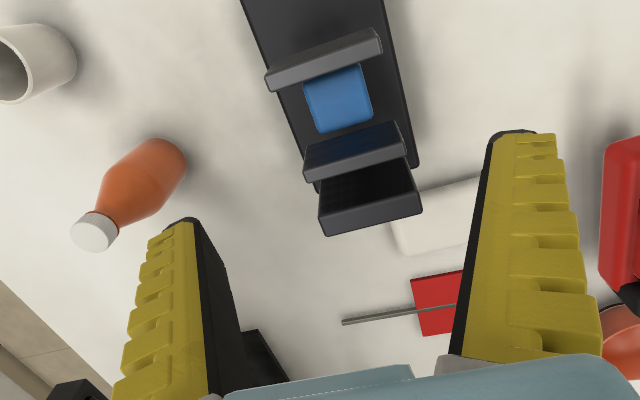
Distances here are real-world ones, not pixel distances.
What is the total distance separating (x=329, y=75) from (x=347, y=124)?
45 mm

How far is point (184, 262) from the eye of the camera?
114 millimetres

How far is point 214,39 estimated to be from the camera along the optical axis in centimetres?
38.4

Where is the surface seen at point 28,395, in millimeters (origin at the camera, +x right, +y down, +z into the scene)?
(-1569, 1052, 1974)

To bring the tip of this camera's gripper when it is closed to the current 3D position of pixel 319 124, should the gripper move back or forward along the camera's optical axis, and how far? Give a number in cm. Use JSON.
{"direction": "forward", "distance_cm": 18.3}

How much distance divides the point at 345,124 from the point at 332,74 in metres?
0.044

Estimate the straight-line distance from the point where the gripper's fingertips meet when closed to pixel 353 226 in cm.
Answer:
18.4

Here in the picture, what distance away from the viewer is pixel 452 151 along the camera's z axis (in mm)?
439

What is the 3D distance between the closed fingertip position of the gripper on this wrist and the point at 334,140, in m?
0.202

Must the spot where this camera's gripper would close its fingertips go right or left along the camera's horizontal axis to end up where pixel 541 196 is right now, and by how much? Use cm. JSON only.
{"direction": "right", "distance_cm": 4.4}

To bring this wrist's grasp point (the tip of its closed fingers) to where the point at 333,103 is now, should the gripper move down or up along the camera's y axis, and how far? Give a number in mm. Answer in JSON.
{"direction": "up", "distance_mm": 86}

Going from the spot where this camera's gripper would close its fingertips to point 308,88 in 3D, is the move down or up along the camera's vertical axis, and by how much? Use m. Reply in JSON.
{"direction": "up", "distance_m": 0.097}

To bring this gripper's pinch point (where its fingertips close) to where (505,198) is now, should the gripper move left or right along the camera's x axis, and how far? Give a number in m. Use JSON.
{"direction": "right", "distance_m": 0.037}

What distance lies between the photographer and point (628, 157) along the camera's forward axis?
14.45 inches

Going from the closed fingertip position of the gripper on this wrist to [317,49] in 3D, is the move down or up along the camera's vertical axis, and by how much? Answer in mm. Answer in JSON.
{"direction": "up", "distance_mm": 119}

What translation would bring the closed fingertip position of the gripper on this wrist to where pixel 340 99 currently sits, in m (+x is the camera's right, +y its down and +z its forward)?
(0.009, -0.089, 0.171)

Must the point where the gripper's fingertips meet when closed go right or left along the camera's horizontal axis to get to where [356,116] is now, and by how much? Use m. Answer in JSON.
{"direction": "right", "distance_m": 0.023}

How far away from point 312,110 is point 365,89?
0.048m

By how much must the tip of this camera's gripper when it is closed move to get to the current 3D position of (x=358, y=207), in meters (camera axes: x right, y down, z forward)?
(0.025, 0.003, 0.173)

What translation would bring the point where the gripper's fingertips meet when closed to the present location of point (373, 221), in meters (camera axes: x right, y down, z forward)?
(0.038, 0.015, 0.178)
